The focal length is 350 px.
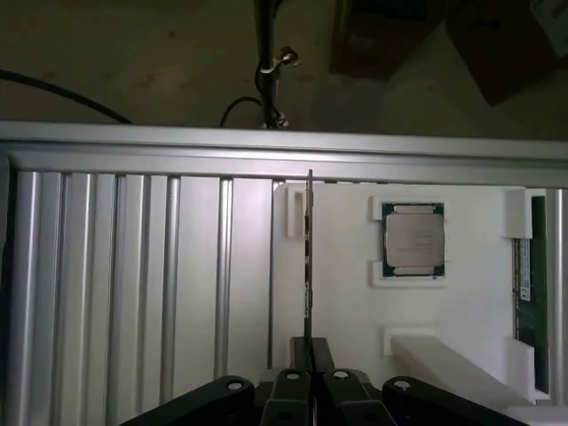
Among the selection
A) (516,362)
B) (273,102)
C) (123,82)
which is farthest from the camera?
(123,82)

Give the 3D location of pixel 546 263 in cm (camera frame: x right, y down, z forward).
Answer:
(17.9, 3.1, 23.5)

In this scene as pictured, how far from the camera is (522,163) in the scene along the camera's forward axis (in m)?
0.273

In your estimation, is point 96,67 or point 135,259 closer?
point 135,259

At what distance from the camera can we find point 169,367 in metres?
0.257

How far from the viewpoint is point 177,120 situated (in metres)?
1.100

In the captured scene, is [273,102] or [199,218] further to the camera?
[273,102]

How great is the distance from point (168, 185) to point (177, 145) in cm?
3.2

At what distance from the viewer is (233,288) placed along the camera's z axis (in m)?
0.259

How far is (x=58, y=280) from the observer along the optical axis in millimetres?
255

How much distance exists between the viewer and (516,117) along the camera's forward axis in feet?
3.837

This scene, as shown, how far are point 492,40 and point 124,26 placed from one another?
1.151 m

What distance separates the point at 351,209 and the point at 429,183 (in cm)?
6.5

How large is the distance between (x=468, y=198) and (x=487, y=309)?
8.3 cm

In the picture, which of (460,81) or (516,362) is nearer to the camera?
(516,362)

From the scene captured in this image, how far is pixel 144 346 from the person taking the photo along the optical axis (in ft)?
0.837

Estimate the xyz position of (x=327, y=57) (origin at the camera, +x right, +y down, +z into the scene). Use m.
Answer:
(0.145, -0.532, 1.156)

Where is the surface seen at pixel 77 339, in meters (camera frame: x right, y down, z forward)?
(-0.150, 0.089, 0.252)

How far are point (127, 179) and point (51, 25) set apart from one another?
1.214 meters

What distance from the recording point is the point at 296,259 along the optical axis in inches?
9.97

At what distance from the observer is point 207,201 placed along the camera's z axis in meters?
0.263

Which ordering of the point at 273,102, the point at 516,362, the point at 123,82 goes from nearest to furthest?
the point at 516,362 < the point at 273,102 < the point at 123,82

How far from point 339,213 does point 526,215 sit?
127 mm
